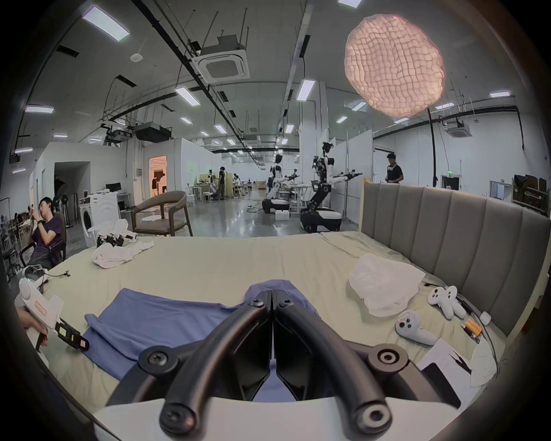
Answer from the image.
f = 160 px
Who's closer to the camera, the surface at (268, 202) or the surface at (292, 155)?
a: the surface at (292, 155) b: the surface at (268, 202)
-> b
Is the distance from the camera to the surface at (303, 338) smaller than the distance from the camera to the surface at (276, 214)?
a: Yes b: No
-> a
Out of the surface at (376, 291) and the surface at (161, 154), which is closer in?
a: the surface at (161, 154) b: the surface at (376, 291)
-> b
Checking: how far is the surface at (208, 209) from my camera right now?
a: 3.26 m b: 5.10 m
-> b
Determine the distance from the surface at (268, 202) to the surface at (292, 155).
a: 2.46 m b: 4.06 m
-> b
